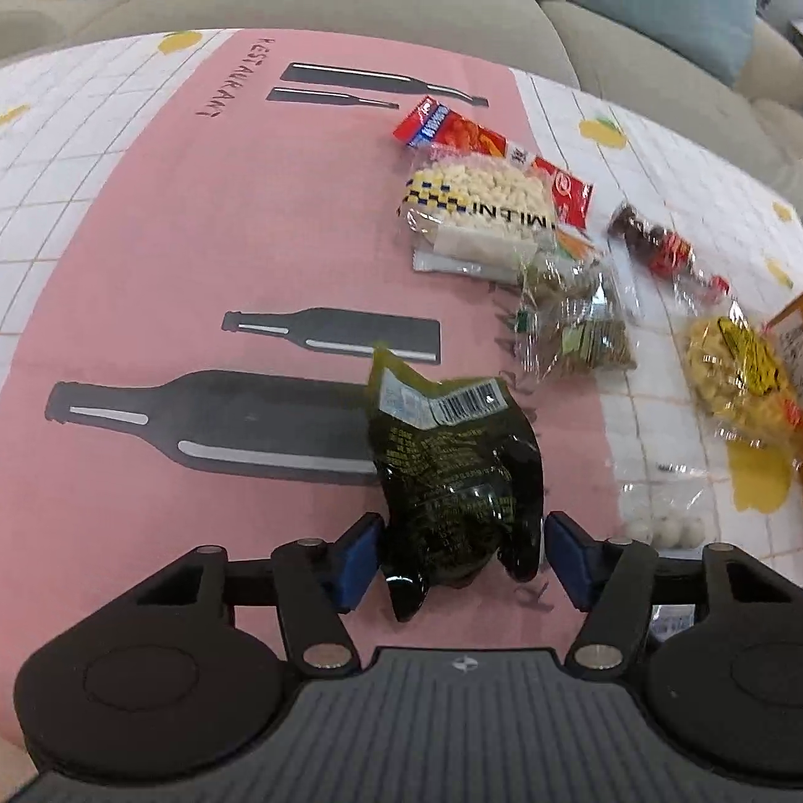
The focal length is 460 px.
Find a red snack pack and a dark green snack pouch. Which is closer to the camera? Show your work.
Red snack pack: at (432, 121), depth ≈ 26.5 cm
Dark green snack pouch: at (456, 458), depth ≈ 14.4 cm
Depths: 14.4 < 26.5
Closer: dark green snack pouch
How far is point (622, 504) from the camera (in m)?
0.21
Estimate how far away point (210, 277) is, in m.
0.19
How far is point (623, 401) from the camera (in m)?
0.23
